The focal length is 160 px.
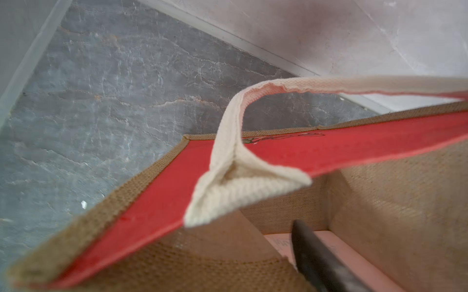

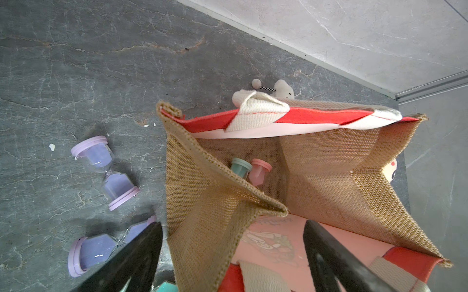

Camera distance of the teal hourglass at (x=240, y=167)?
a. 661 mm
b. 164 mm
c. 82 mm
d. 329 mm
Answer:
d
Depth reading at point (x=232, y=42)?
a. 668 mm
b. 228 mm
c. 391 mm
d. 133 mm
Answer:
c
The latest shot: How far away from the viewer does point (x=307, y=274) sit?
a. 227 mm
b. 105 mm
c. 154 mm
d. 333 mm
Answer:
c
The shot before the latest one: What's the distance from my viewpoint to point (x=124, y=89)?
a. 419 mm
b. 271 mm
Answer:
b
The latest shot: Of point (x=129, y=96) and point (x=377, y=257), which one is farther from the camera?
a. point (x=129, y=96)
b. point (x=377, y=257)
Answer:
a
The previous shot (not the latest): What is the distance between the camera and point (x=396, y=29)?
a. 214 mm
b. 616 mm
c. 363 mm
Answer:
a
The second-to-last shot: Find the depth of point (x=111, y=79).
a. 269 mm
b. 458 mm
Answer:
a
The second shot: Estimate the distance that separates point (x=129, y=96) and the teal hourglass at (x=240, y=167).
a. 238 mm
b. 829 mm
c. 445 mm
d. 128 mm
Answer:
a
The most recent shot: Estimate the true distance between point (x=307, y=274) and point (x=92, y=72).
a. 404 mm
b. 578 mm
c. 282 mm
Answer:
a
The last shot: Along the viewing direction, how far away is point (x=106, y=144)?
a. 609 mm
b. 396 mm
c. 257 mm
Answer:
c
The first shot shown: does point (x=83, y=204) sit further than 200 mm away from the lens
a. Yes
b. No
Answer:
a
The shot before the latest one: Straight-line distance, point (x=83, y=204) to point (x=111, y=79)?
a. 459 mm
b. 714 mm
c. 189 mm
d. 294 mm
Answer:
c
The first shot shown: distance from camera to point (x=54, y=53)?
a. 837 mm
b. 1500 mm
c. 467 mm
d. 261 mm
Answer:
d
